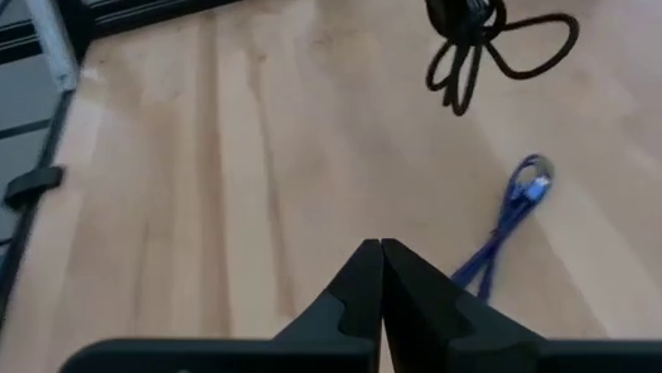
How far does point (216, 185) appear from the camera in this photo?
37.2cm

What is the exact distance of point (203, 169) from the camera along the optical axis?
1.268 feet

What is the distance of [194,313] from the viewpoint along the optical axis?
301 millimetres

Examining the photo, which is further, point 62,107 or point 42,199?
point 62,107

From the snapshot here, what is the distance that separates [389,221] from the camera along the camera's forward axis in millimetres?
319

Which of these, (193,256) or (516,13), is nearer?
(193,256)

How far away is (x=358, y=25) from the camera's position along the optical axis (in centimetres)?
48.4

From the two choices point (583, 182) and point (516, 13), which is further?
point (516, 13)

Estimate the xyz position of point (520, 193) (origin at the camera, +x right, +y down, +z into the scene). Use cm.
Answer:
(14.1, 0.5, 30.2)

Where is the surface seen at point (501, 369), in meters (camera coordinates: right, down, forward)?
(0.017, 0.019, 0.042)

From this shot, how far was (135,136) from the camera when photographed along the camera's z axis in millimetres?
433

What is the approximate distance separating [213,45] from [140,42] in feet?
0.382

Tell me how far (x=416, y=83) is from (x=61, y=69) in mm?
434

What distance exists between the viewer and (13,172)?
42.6 centimetres

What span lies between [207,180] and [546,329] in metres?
0.293

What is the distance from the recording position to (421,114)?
38.1 cm

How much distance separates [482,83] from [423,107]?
0.064 metres
